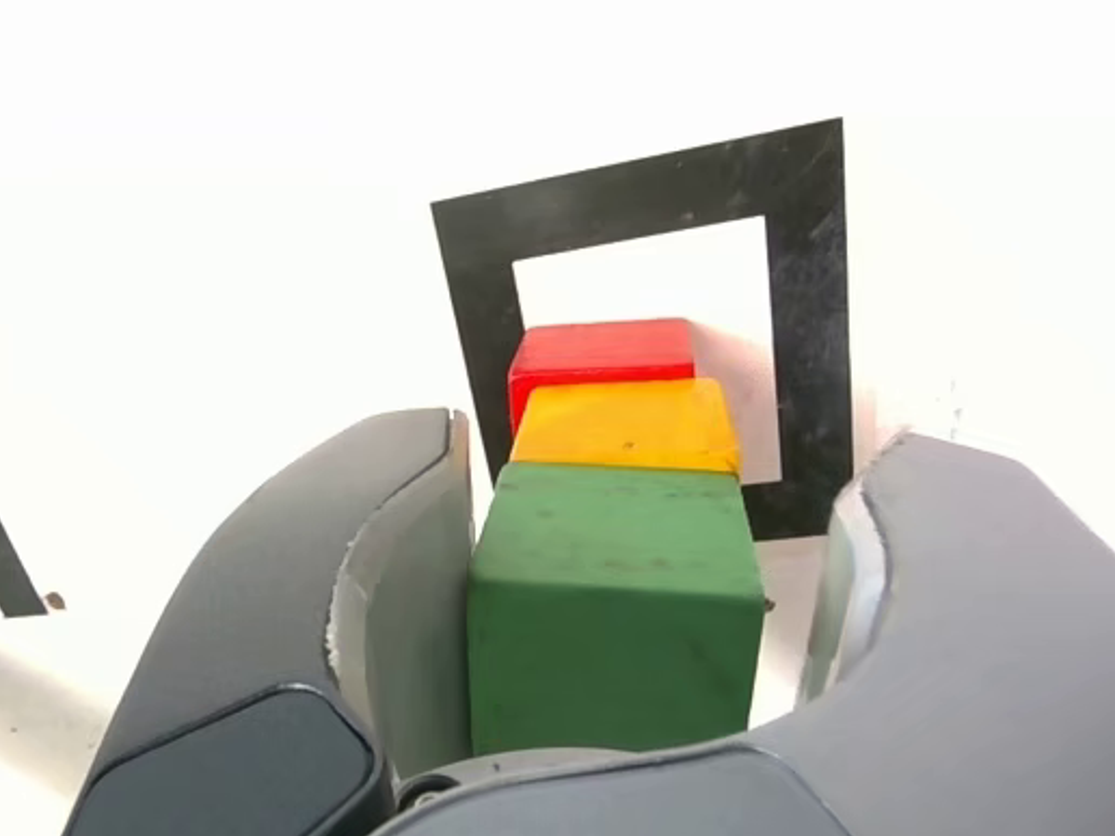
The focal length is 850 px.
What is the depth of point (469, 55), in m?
0.197
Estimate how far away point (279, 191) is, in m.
0.219
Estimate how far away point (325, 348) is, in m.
0.236
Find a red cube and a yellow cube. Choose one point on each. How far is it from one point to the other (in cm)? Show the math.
Red cube: at (619, 351), depth ≈ 19.4 cm
Yellow cube: at (619, 422), depth ≈ 16.3 cm
Offset in the image plane ≈ 2.0 cm
Depth offset = 19.4 − 16.3 = 3.1 cm
Total distance = √(offset in the image plane² + depth offset²) = √(2.0² + 3.1²) = 3.7 cm
